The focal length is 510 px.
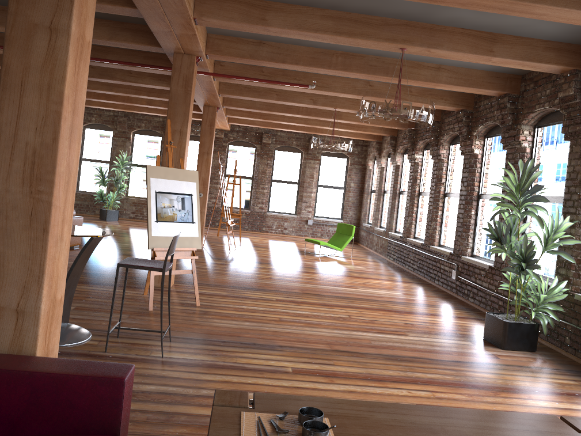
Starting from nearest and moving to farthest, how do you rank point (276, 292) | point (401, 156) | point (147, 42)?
point (147, 42) < point (276, 292) < point (401, 156)

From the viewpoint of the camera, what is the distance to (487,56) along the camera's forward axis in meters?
5.43

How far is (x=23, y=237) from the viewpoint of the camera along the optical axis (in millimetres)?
2320

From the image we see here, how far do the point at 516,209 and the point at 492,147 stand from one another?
295 cm

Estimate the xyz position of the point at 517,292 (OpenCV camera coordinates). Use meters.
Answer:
(2.60, 0.85, 5.89)

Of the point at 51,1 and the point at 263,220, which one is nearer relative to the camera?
the point at 51,1

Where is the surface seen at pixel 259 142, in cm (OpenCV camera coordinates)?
(-97, -236, 1586)

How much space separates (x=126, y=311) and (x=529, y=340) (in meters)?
4.32

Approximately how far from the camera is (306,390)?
12.6 ft

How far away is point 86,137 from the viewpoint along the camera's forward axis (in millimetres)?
15648

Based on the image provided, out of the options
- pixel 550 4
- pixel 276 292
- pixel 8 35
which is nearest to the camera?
pixel 8 35

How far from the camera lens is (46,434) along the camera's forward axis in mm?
2158

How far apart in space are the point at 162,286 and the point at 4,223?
1934 mm

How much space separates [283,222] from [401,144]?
510 cm

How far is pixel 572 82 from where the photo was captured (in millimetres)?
5550

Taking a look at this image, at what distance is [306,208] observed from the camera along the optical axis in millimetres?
16161

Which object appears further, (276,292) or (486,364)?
(276,292)

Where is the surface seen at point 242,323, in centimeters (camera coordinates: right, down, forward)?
(-51, 111, 546)

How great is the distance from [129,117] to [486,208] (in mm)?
11301

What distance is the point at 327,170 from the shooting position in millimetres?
16307

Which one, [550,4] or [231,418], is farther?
[550,4]

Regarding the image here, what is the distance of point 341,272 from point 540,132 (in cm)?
446

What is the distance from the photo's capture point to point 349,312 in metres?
6.53
